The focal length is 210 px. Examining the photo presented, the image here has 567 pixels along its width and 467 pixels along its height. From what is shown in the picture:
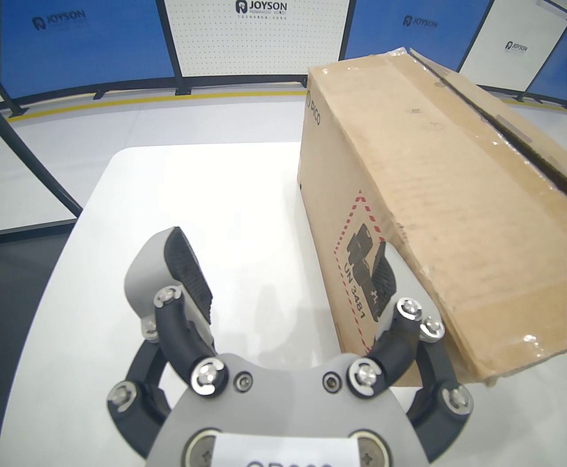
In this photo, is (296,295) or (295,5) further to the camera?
(295,5)

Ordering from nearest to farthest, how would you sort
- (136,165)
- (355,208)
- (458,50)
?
(355,208) → (136,165) → (458,50)

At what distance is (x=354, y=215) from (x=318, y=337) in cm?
14.1

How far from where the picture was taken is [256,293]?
0.247m

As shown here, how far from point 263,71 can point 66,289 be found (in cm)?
228.9

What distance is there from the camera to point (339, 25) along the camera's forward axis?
5.690 feet

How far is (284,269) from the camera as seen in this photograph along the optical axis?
26.8 centimetres

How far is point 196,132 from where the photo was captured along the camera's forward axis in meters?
1.491

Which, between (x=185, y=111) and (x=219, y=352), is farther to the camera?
(x=185, y=111)

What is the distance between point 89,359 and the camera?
7.58 inches

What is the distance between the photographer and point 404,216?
0.110 metres

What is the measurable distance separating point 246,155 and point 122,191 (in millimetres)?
214

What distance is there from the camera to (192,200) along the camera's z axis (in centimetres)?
32.5

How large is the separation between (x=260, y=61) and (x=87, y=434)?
239.8 cm

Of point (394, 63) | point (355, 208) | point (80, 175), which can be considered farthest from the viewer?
point (80, 175)

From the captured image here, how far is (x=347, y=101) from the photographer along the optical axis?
0.169 m

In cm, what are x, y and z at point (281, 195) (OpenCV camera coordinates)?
(-1.1, -6.2, 34.3)

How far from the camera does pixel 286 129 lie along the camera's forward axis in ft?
5.275

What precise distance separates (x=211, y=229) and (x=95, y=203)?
193mm

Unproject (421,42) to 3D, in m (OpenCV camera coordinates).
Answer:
(1.295, -1.873, 1.910)

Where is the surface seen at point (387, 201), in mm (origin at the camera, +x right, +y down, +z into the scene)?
(54, -17, 116)

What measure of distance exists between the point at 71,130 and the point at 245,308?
206.9 cm

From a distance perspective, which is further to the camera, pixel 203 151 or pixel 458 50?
pixel 458 50
